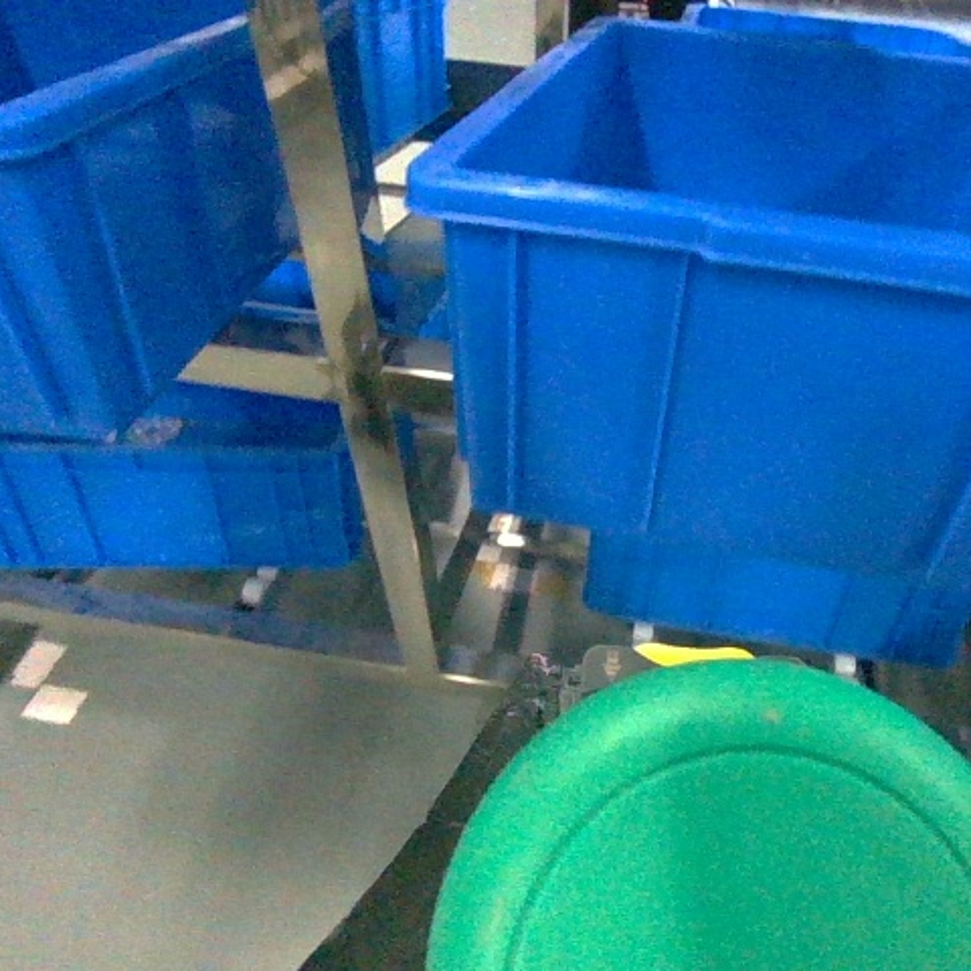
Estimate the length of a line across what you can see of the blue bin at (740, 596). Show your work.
Actual size: about 40.4 cm
Edge pixels: (590, 573), (961, 632)
Size in pixels = sqrt((961 - 590)^2 + (632 - 573)^2) = 376 px
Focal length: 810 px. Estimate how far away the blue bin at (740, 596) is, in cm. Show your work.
Distance = focal length * actual size / size in pixels = 810 * 40.4 / 376 = 87.0 cm
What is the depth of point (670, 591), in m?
0.891
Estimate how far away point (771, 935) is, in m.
0.066
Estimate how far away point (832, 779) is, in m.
0.065
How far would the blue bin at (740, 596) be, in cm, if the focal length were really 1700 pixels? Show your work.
Distance = focal length * actual size / size in pixels = 1700 * 40.4 / 376 = 182.7 cm
